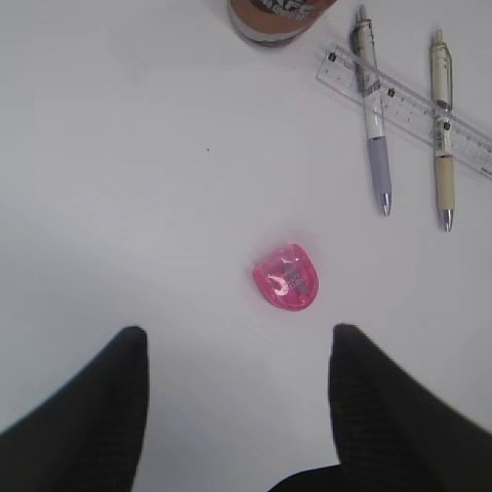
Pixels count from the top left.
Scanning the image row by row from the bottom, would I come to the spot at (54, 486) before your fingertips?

yes

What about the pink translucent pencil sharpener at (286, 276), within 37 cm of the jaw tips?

yes

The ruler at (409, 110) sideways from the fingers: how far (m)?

0.124 m right

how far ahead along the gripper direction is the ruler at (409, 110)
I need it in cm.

27.2 cm

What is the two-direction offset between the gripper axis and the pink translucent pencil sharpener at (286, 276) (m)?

0.032 m right, then 0.072 m down

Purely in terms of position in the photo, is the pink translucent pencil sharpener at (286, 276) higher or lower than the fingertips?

higher

